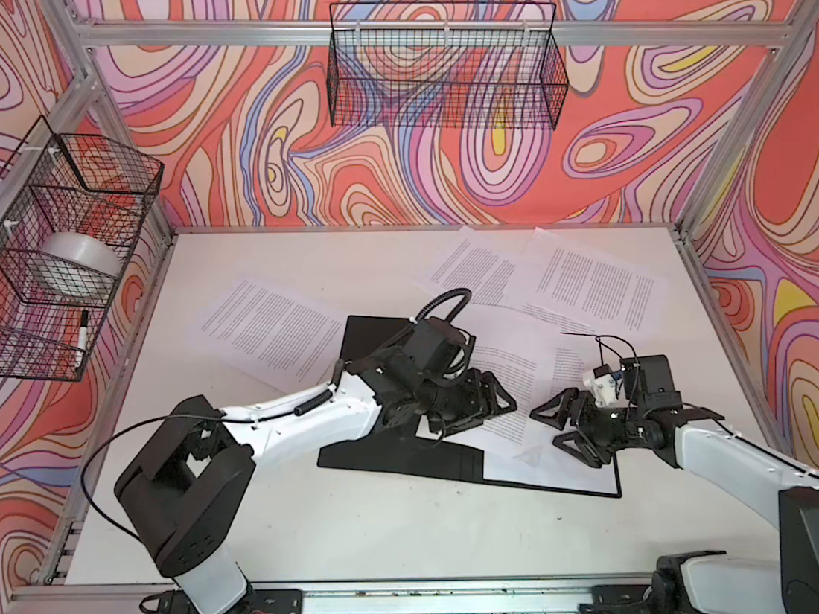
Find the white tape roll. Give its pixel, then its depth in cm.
(71, 267), 71.3 cm
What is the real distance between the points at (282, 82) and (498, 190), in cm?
50.9
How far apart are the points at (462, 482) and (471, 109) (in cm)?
68.5
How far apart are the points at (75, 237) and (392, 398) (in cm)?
50.0
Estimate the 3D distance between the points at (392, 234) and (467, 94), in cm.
36.1
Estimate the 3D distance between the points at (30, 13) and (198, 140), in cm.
33.4
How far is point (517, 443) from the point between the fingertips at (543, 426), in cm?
5.1
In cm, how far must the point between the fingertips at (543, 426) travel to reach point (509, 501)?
12.9
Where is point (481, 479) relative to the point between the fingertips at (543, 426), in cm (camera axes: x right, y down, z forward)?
-10.4, 8.1, -1.4
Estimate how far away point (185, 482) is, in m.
0.48
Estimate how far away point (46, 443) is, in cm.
85.9
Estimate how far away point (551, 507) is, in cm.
85.6
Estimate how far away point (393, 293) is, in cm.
111.9
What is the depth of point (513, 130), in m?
1.11
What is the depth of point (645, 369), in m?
0.73
